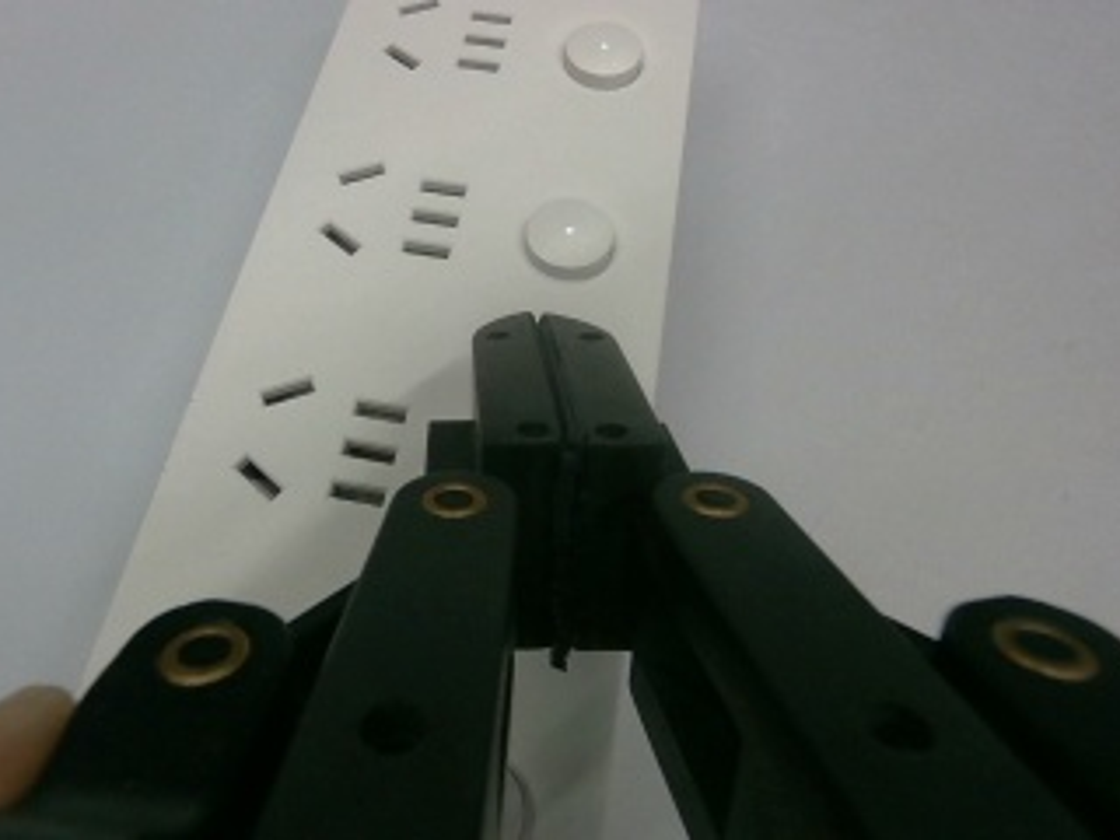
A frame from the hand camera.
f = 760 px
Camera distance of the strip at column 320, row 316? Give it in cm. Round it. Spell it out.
twelve centimetres
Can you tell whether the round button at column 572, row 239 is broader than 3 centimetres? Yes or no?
no
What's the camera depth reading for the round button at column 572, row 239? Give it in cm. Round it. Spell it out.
twelve centimetres
